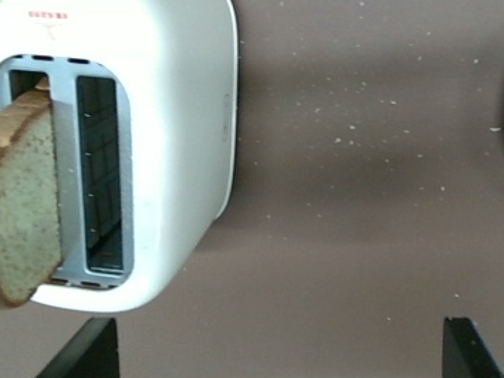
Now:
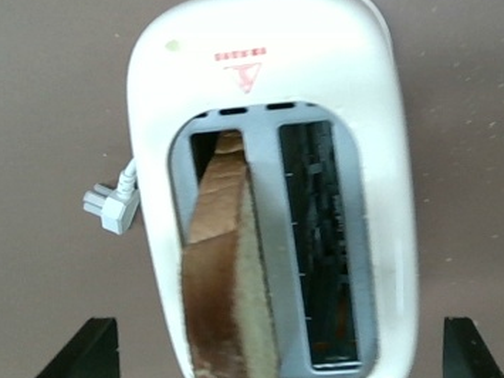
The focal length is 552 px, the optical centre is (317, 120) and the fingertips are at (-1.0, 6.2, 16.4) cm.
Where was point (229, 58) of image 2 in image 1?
[39, 17]
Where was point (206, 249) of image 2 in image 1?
out of view
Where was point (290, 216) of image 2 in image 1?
[80, 147]
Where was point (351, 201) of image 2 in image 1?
[124, 144]
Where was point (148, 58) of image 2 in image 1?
out of view
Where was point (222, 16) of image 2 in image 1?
out of view
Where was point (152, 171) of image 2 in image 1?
out of view
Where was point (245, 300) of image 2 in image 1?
[8, 199]
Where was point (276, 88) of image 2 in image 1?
[72, 47]
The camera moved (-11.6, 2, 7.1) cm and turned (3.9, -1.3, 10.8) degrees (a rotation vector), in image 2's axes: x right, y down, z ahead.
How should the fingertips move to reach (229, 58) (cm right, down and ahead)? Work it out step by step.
Match in image 1: (39, 17)
Lens distortion: small
With the camera's turn undone = (39, 17) rotated by (-3.9, 1.3, -10.8) degrees = (46, 108)
Shift in x = 46 - 229 = -183 px
Pixels from centre = 46 - 317 = -271 px
Depth = (focal length * move right - pixels from centre * move ahead) / shift = (552 * (-11.6) - (-271) * 7.1) / (-183) = (-6403.2 - (-1924.1)) / (-183) = -4479.1 / (-183) = 24.5 cm
Right of the camera = (x - centre x) * depth / focal length = (229 - 317) * 24.5 / 552 = -3.9 cm
Down from the camera = (y - centre y) * depth / focal length = (58 - 120) * 24.5 / 552 = -2.8 cm
Offset = (right, down, depth) - fingertips = (-3.9, -2.8, 24.5) - (-1.0, 6.2, 16.4) = (-2.9, -9.0, 8.1) cm
Is that point where the fingertips would close? no
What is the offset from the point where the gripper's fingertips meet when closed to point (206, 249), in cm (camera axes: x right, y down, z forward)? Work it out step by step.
Match in image 1: out of view, so can't triangulate
Depth ≈ 20.4 cm
Right of the camera = (x - centre x) * depth / focal length = (206 - 317) * 20.4 / 552 = -4.1 cm
Down from the camera = (y - centre y) * depth / focal length = (249 - 120) * 20.4 / 552 = 4.8 cm
Offset = (right, down, depth) - fingertips = (-4.1, 4.8, 20.4) - (-1.0, 6.2, 16.4) = (-3.1, -1.4, 4.0) cm
Is that point where the fingertips would close? no
